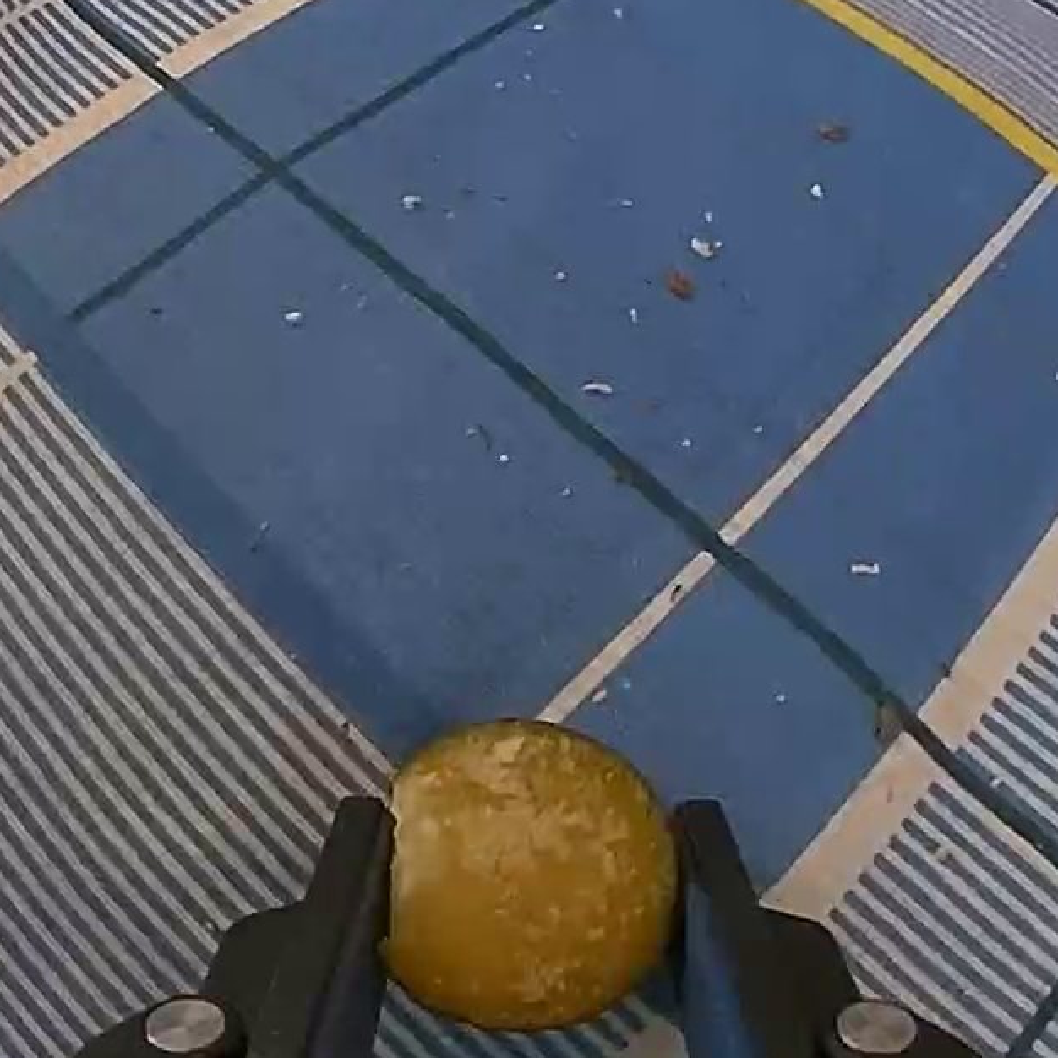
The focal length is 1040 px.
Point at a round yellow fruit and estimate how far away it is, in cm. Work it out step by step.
Position in the image: (534, 878)
Edges: (395, 868), (675, 883)
Apparent size = √((675 - 395)² + (883 - 868)²) = 280 px
Actual size ≈ 2.9 cm
Distance from the camera = focal length · actual size / apparent size = 1040 · 2.9 / 280 = 10.8 cm
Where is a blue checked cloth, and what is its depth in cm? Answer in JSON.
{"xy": [600, 168], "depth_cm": 16.6}
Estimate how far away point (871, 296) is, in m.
0.159
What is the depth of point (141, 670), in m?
0.131
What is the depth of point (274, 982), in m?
0.083
